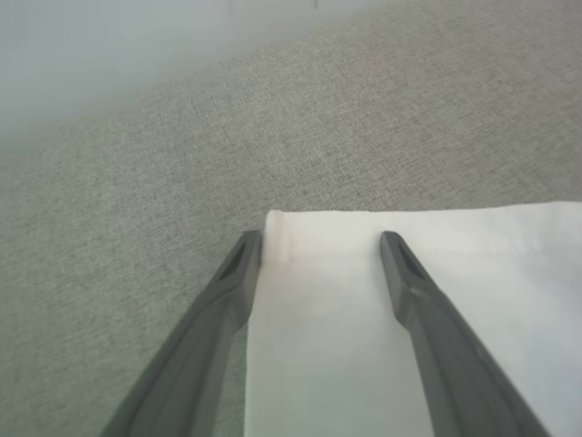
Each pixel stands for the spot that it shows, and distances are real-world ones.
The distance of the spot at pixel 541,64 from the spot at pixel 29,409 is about 10 in.
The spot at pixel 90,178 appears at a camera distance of 5 in.
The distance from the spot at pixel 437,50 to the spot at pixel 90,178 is 7 in.
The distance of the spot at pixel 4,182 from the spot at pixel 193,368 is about 5 in.
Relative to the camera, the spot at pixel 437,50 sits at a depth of 6 in.
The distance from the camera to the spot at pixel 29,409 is 3 in.
